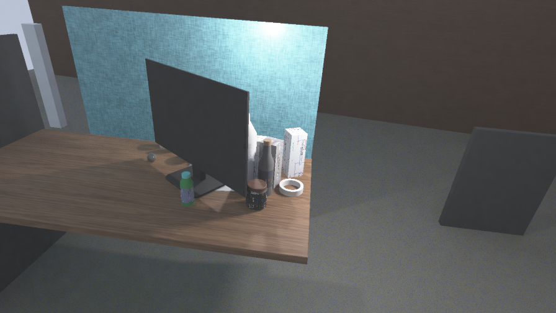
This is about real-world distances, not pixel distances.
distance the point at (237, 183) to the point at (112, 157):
2 feet
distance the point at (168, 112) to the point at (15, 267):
4 feet
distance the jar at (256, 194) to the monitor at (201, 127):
1 foot
